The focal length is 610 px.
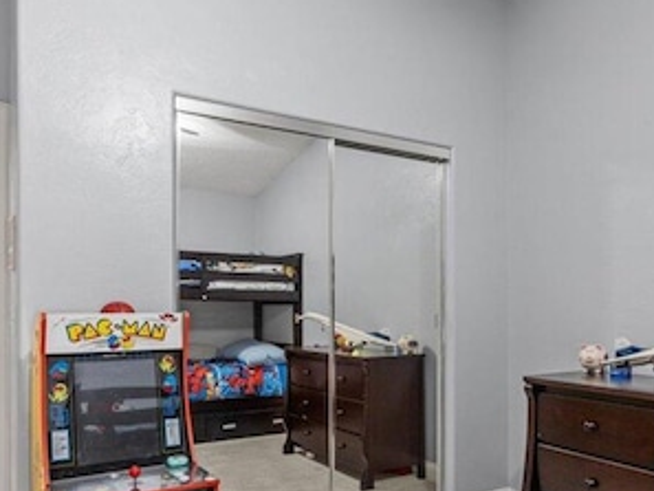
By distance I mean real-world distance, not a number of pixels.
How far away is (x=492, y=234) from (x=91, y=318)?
2361 mm

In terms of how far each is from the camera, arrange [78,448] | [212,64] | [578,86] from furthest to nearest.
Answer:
[578,86], [212,64], [78,448]

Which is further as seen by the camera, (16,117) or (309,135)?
(309,135)

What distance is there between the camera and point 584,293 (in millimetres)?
3192

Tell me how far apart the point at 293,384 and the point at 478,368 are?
114cm

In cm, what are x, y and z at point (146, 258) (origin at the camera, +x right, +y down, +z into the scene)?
(-75, 7, 252)

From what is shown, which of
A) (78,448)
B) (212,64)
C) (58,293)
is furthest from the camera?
(212,64)

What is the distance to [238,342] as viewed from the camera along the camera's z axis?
288cm

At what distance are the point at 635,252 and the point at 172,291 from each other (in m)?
2.18

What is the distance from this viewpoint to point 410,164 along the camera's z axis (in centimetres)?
343

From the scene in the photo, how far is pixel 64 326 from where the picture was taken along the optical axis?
79.3 inches

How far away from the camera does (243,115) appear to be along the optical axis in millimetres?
2856

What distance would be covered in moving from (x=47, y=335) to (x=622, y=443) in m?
2.16

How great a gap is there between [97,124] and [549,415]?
88.9 inches

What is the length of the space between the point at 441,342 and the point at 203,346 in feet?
4.45

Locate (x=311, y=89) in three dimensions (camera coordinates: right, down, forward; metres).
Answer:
(-0.08, -0.73, 3.06)

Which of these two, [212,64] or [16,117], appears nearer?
[16,117]

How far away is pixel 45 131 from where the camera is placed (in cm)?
236

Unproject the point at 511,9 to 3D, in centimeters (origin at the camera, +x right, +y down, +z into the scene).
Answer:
(107, -135, 378)

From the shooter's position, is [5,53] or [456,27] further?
[456,27]

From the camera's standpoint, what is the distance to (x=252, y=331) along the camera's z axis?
291 centimetres

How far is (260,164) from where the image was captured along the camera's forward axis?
2.93m

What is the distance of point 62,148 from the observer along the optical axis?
239cm
